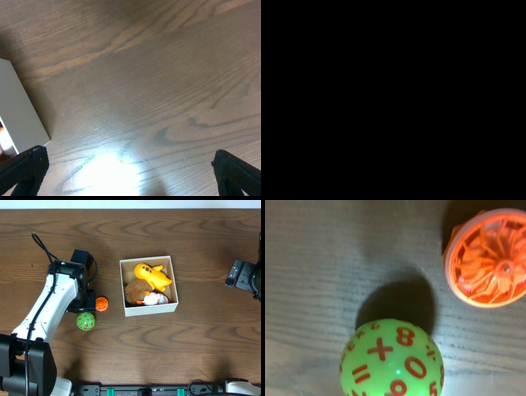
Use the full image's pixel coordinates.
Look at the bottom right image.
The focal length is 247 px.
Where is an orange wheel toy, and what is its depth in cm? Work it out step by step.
Position in the image: (495, 258)
Edges: (470, 219), (523, 295)
Size in the image = √((523 - 470)² + (295 - 219)²) = 93 px
Physical size ≈ 5.1 cm
Distance from the camera = focal length · physical size / size in the image = 247 · 5.1 / 93 = 13.5 cm
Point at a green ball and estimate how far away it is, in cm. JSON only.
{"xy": [392, 372], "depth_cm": 12.7}
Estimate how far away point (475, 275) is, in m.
0.13
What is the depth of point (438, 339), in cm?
18.2
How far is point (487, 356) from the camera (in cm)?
18.4
